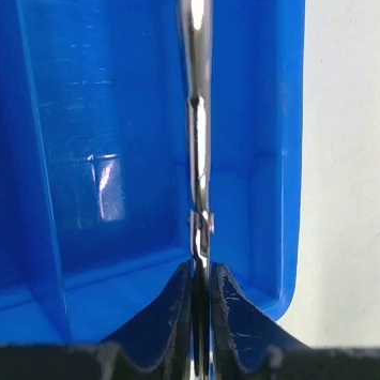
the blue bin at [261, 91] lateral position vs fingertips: Right: 2.4 centimeters
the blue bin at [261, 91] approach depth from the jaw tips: 6.0 centimeters
